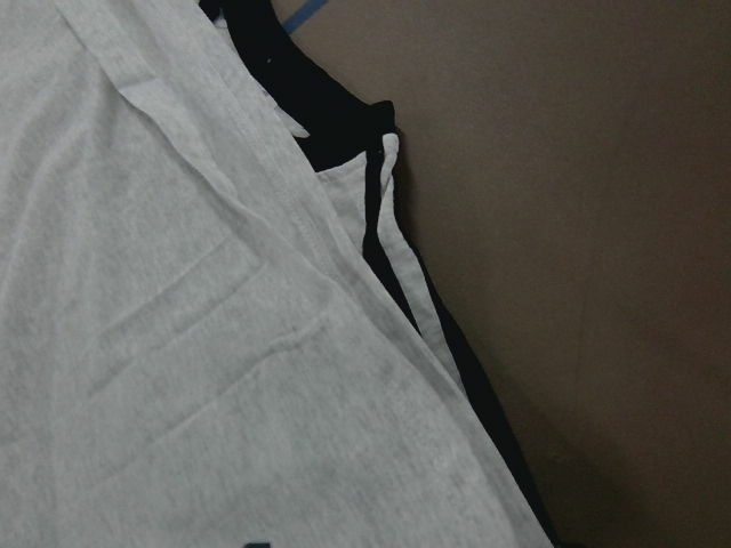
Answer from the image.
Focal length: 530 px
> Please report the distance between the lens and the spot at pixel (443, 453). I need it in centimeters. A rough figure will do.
21 centimetres.
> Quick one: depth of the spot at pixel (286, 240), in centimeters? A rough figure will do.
26 centimetres.
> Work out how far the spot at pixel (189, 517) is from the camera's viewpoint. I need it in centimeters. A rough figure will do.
24 centimetres.
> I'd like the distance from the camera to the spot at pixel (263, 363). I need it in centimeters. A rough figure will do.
24 centimetres.
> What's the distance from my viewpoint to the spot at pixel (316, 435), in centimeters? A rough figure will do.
23 centimetres.
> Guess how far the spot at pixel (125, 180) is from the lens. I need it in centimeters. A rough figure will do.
30 centimetres.
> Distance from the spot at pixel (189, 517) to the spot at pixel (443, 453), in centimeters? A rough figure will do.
12 centimetres.
